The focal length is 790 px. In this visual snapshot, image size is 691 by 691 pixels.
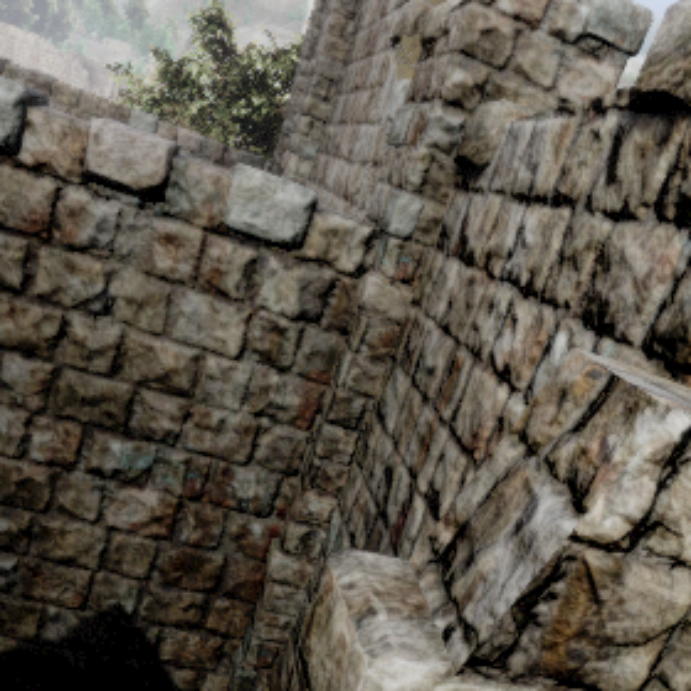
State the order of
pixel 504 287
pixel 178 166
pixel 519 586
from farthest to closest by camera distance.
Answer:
pixel 178 166
pixel 504 287
pixel 519 586

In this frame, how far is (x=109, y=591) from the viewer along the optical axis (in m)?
7.37

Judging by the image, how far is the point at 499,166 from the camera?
5.69 m

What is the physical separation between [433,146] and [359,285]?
1.24 metres

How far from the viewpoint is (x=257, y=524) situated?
7.45 meters

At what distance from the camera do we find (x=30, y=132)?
6395 millimetres

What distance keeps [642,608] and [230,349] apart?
16.9 ft

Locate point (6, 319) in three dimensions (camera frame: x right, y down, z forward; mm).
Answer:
(-2784, -165, 6659)

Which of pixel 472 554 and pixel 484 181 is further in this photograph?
pixel 484 181

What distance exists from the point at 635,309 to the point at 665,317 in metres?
0.23

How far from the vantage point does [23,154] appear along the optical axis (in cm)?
642

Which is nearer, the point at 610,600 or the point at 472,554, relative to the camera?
the point at 610,600

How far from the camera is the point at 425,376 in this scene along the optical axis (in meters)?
5.82

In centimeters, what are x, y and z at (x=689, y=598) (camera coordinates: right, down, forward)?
(105, 77, 230)

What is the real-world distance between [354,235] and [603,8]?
7.91 ft

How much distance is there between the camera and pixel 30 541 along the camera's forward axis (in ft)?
23.4

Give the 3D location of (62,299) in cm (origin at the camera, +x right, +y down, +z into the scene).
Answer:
(-232, -32, 670)

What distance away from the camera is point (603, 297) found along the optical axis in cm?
372

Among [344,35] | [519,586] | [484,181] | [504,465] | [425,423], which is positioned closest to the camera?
[519,586]

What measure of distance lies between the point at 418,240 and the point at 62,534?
13.6ft

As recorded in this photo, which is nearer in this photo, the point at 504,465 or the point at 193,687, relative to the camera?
the point at 504,465

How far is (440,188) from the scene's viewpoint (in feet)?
21.7

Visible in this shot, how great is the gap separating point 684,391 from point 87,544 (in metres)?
6.03
